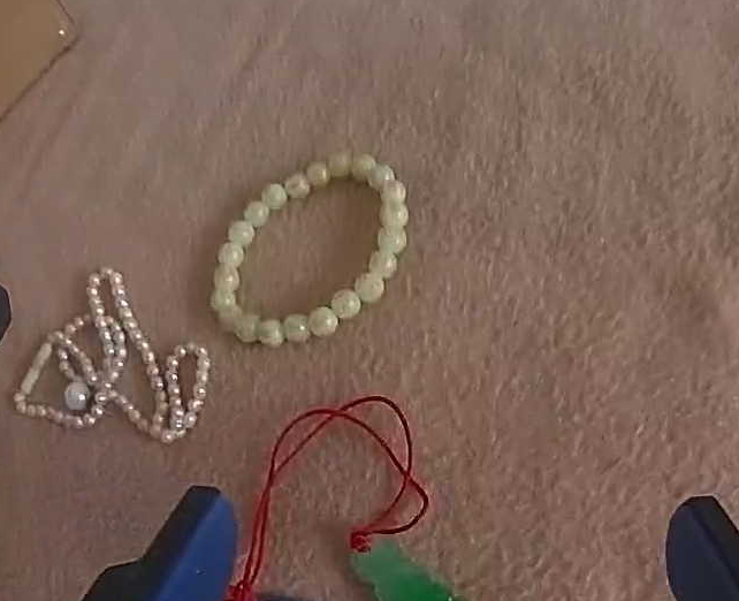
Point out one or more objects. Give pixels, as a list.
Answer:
- red cord (360, 544)
- pearl necklace (114, 364)
- cream bead bracelet (317, 263)

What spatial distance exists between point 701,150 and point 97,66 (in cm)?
25.0

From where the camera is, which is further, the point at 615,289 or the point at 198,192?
the point at 198,192

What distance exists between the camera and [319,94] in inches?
9.26

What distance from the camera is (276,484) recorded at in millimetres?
175

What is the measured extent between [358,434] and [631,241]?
86mm

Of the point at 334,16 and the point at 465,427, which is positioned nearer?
the point at 465,427

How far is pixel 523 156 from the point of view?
197 millimetres

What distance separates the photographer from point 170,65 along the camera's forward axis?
27.1 cm

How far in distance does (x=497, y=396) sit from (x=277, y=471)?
2.32 inches

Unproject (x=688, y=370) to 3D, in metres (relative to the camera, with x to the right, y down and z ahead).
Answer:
(0.075, 0.017, 0.155)

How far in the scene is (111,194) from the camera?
0.245 meters

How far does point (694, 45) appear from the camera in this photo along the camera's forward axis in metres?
0.197

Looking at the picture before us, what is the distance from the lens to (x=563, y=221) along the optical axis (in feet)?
0.603

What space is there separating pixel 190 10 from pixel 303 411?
0.196 meters

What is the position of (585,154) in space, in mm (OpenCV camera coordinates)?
(61, -41, 191)

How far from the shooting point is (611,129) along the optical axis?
0.632 ft

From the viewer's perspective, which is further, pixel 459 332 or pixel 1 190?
pixel 1 190
